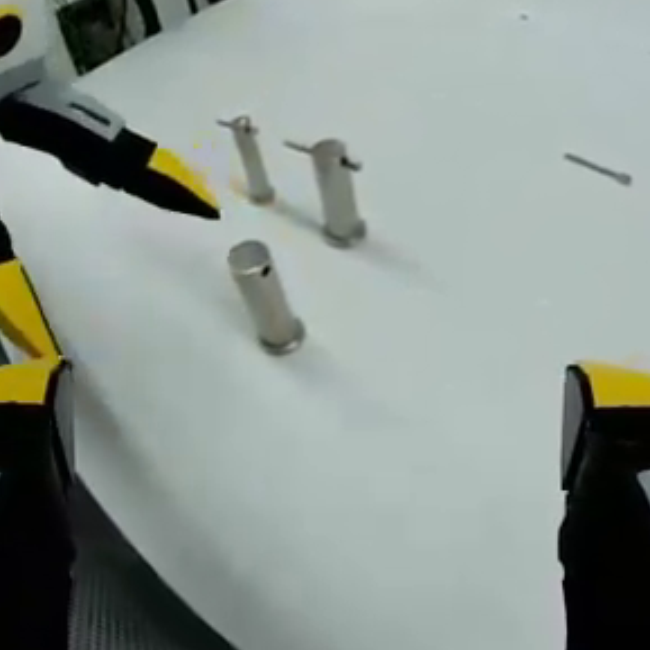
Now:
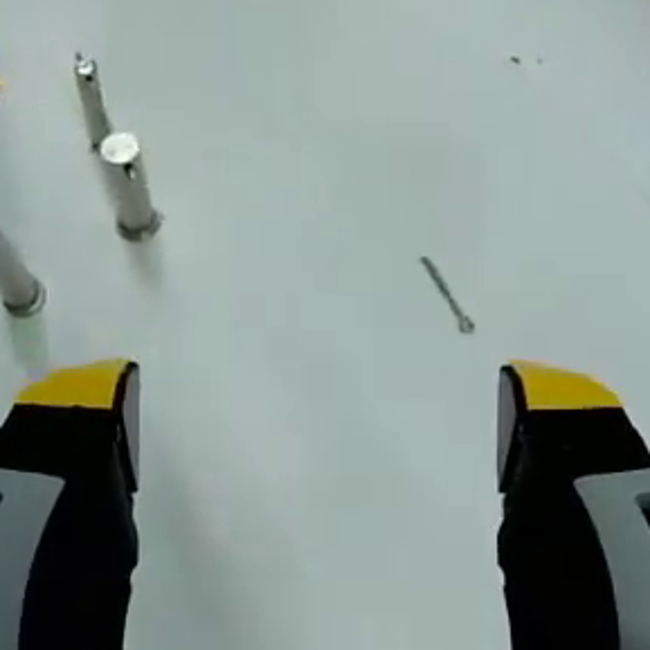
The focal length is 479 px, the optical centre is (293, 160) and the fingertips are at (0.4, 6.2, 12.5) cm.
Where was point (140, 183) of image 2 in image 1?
[349, 180]
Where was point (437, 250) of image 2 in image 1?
[570, 146]
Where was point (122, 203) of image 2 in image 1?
[327, 214]
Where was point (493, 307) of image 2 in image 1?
[633, 161]
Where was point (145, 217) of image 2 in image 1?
[353, 222]
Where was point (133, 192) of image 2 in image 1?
[342, 194]
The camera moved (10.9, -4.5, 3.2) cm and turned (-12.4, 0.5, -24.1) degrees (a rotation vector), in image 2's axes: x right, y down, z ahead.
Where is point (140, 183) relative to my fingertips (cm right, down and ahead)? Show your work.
In image 1: (349, 180)
Lens distortion: small
Without the rotation = (349, 180) rotated by (12.4, -0.5, 24.1) degrees = (354, 99)
Shift in x = 354 − 140 = 214 px
Pixels from centre = 354 − 293 = 61 px
Depth = (focal length × move right − pixels from centre × move ahead) / shift = (479 × 10.9 − 61 × 3.2) / 214 = (5221.1 − 195.2) / 214 = 5025.9 / 214 = 23.5 cm
Right of the camera ≈ -7.8 cm
Down from the camera ≈ 1.2 cm
Offset = (right, down, depth) − fingertips = (-7.8, 1.2, 23.5) − (0.4, 6.2, 12.5) = (-8.2, -5.0, 11.0) cm
Between the fingers? no
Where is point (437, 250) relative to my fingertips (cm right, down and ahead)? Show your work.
In image 1: (570, 146)
Lens distortion: too large to triangulate
Depth by eye ≈ 27.5 cm
Right of the camera ≈ 8.6 cm
Down from the camera ≈ 5.4 cm
Offset = (right, down, depth) − fingertips = (8.6, 5.4, 27.5) − (0.4, 6.2, 12.5) = (8.2, -0.8, 15.0) cm
Between the fingers? no
